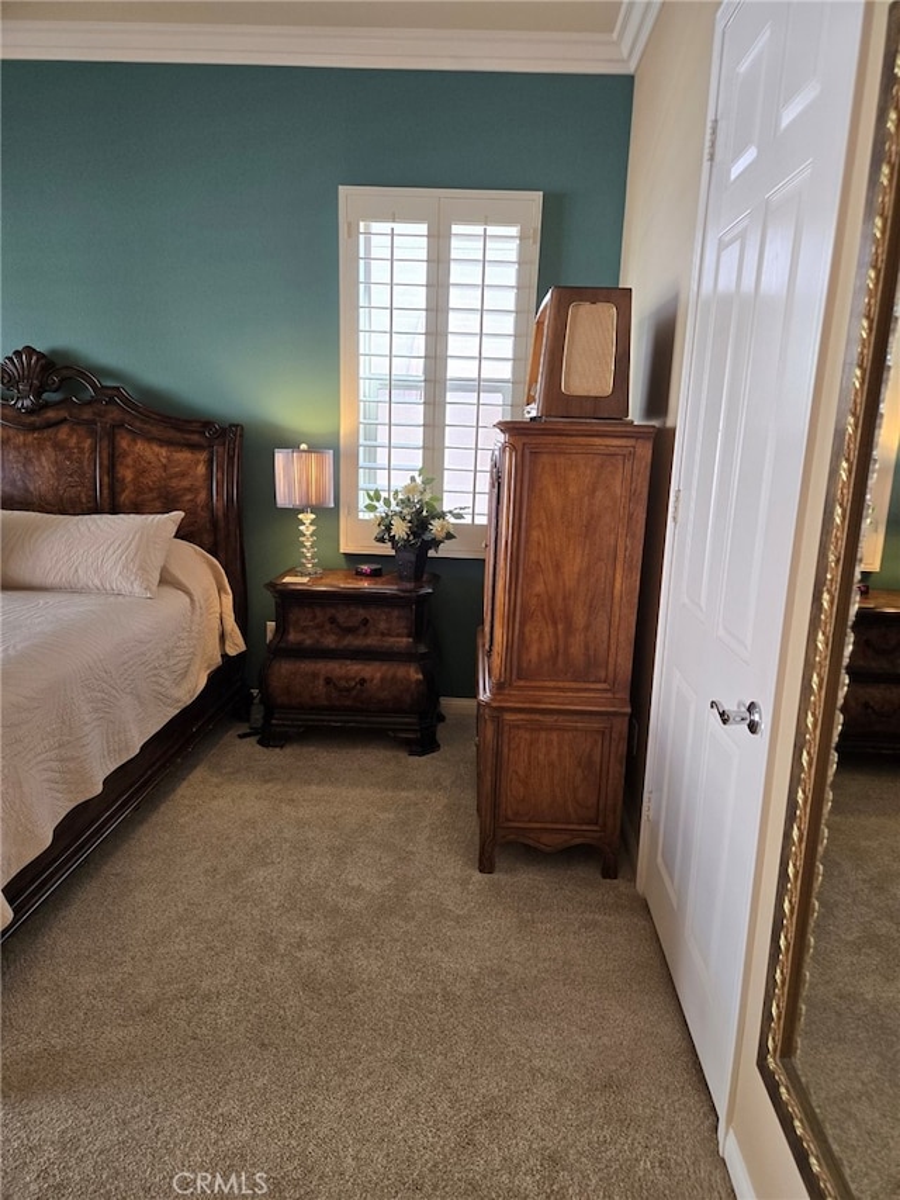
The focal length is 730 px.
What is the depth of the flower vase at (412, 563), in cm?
327.3
